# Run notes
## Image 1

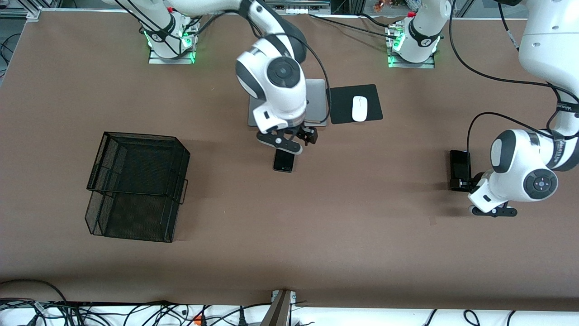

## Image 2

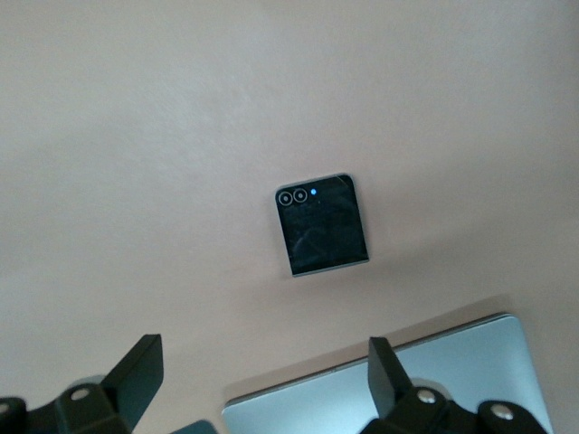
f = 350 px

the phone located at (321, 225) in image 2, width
7.0cm
